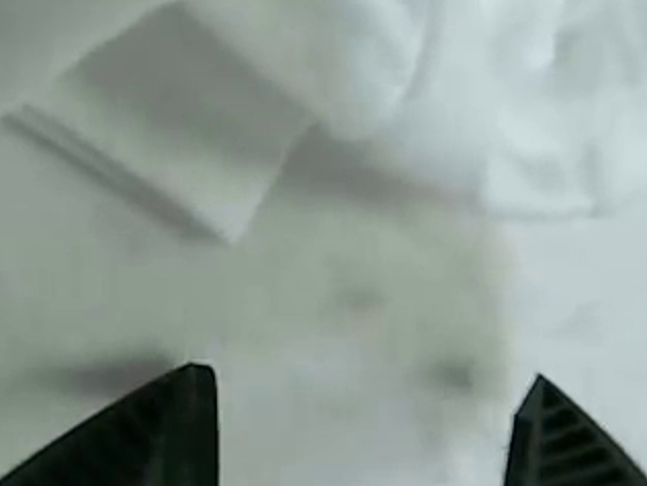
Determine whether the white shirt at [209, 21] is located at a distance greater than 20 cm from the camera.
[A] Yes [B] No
B
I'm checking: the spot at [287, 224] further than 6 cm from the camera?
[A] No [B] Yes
B
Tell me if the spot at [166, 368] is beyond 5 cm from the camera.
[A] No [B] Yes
B
